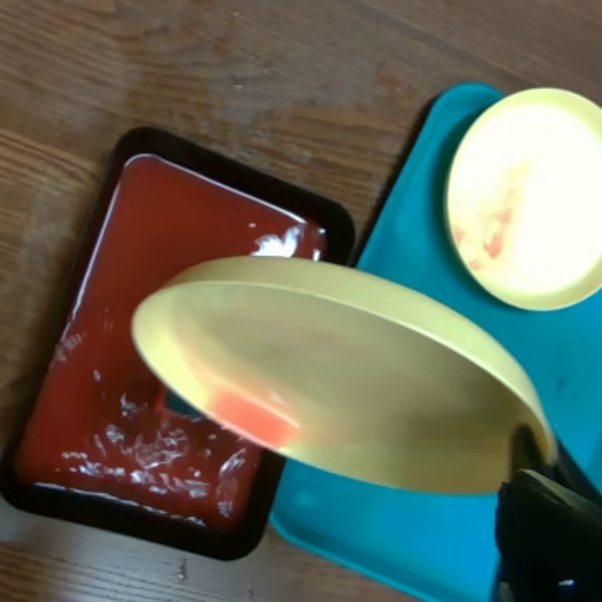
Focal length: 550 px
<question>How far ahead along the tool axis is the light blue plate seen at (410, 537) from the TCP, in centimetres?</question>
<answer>24.8 cm</answer>
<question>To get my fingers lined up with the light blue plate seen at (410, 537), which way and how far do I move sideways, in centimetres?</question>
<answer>Right by 14.5 cm</answer>
